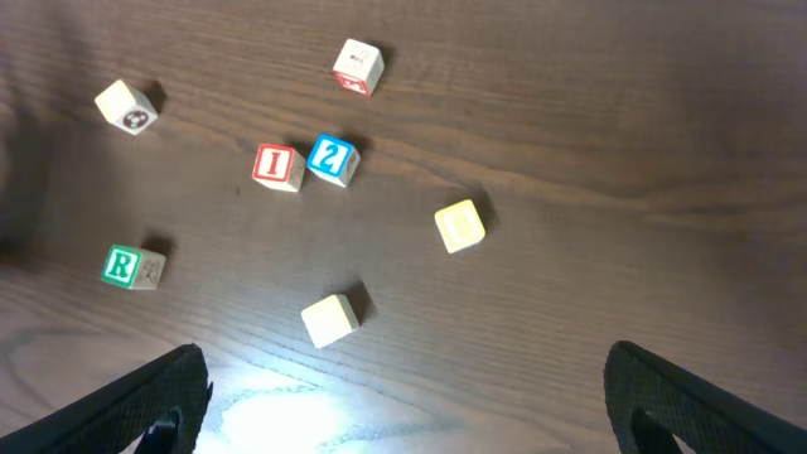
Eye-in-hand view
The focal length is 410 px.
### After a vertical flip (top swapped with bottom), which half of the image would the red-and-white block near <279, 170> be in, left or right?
left

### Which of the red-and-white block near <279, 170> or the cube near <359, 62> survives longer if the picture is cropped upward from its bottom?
the cube

